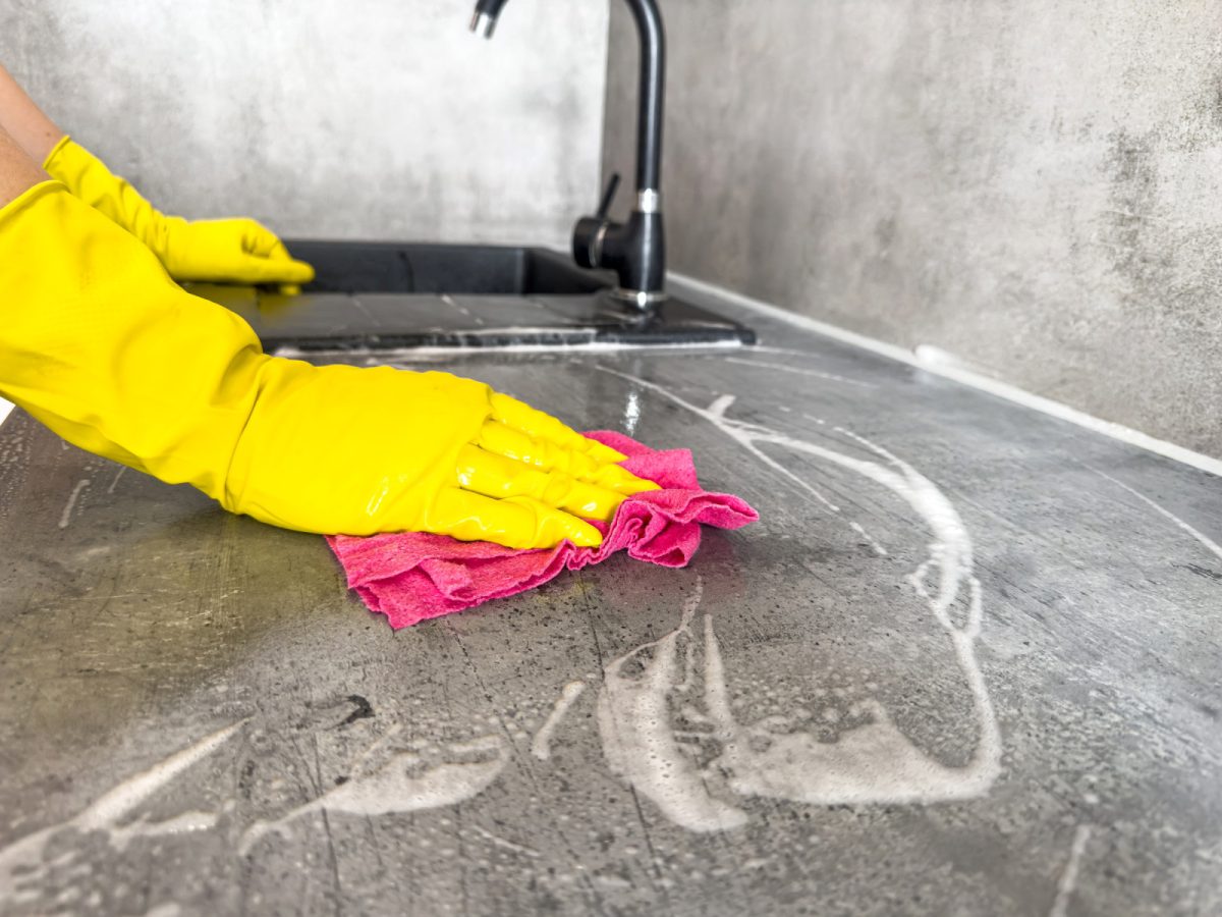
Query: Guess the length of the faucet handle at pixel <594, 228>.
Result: 8.5 cm
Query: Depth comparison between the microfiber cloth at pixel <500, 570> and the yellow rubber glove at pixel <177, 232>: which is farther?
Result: The yellow rubber glove
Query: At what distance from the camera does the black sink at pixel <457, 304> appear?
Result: 117.2 cm
